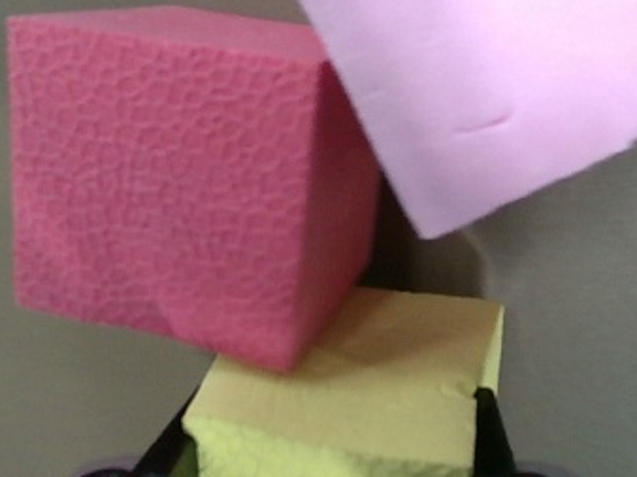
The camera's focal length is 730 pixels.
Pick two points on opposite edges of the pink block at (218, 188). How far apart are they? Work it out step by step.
Real size ≈ 7.8 cm
Endpoints: (14, 188), (377, 188)
Size in pixels = 377 − 14 = 363 px
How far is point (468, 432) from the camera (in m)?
0.127
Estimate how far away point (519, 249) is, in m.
0.185
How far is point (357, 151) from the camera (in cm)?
15.4
